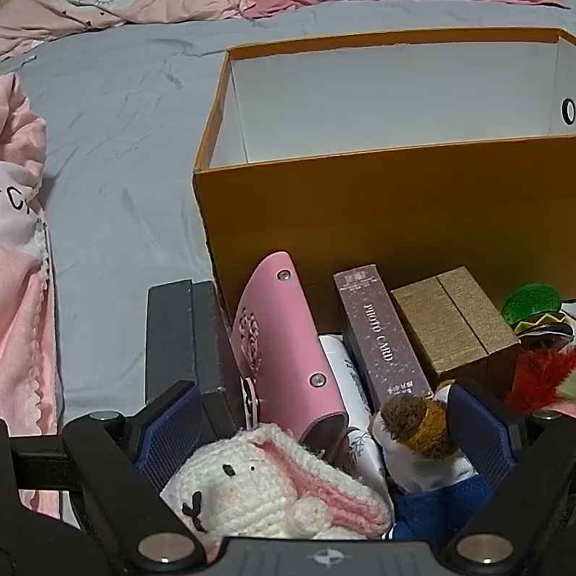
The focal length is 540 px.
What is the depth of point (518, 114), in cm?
47.1
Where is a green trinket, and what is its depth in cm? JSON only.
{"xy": [531, 304], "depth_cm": 29.8}
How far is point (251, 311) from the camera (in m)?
0.266
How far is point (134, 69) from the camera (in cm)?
77.0
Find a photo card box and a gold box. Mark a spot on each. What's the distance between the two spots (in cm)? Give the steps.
Photo card box: pixel (382, 334), depth ~ 25.2 cm
Gold box: pixel (455, 318), depth ~ 25.4 cm
Gap in the image plane ~ 3.6 cm
Depth gap = 25.4 - 25.2 = 0.2 cm
Distance = sqrt(gap in the image plane**2 + depth gap**2) = sqrt(3.6**2 + 0.2**2) = 3.6 cm
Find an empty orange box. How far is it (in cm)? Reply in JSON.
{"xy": [455, 205], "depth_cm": 27.2}
